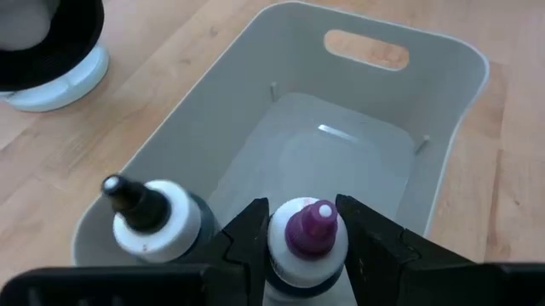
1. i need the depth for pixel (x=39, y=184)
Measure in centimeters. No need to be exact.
20
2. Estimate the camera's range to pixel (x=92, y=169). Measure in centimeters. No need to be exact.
20
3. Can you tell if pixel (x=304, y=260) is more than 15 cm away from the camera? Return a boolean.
False
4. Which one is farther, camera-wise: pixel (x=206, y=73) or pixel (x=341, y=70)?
pixel (x=341, y=70)
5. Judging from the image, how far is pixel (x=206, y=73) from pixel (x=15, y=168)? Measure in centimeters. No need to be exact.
18
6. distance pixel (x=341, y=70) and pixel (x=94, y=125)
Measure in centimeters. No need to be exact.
20
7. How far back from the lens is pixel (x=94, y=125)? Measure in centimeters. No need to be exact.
22
